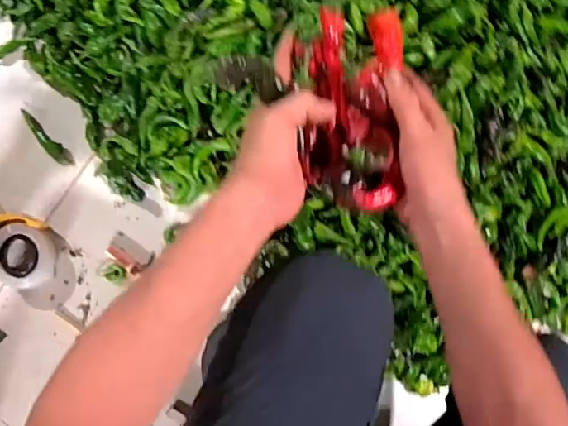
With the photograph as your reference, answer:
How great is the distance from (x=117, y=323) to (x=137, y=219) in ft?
1.659

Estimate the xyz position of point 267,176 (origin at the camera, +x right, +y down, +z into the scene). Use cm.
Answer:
(-1.3, -2.8, 38.7)

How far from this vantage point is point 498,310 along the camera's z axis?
0.380 m

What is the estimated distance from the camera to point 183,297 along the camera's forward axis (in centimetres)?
36.6

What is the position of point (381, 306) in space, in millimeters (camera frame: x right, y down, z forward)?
(83, 78, 417)

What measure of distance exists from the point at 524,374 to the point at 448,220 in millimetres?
144

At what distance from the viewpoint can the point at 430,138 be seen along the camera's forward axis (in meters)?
0.414

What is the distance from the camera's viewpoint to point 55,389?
1.033 feet

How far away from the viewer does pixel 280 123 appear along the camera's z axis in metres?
0.380

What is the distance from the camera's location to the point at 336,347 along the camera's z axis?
39.4 cm

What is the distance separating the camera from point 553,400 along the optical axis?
34.3cm

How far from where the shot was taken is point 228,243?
385mm

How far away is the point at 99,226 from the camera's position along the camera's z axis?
2.673 ft

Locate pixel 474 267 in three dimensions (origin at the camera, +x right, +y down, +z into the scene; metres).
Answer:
(0.156, 0.047, 0.393)
